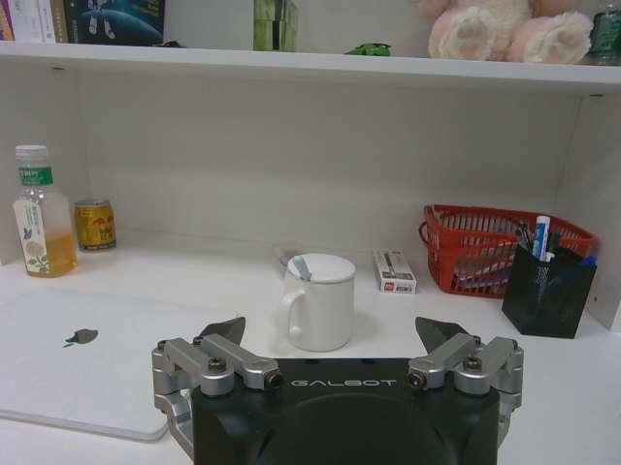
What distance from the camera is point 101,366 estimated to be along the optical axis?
0.396m

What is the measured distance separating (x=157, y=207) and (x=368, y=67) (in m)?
0.560

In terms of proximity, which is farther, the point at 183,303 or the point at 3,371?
the point at 183,303

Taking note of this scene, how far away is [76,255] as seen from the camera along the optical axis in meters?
0.652

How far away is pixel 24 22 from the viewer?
1.853ft

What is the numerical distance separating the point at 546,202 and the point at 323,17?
1.783ft

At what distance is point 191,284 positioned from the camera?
0.616 metres

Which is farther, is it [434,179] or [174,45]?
[434,179]

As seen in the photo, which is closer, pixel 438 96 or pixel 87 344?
pixel 87 344

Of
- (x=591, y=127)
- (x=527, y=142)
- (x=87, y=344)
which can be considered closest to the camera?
(x=87, y=344)

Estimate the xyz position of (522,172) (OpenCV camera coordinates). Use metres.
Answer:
(0.396, -0.124, 0.720)

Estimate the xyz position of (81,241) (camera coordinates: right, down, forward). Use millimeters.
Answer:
(-434, 7, 709)

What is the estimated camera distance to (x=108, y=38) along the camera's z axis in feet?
1.972

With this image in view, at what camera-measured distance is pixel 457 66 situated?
1.521ft

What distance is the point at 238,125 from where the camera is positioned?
754 millimetres

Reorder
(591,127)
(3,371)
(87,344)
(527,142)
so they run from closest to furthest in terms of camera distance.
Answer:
(3,371), (87,344), (591,127), (527,142)

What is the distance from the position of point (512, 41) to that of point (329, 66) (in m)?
0.260

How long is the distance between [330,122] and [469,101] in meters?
0.255

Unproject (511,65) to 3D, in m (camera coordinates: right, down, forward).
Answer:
(0.240, -0.209, 0.457)

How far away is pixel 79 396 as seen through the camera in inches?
14.04

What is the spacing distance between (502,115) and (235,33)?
1.684ft

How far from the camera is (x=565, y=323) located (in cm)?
51.3

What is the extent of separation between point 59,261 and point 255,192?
1.203ft
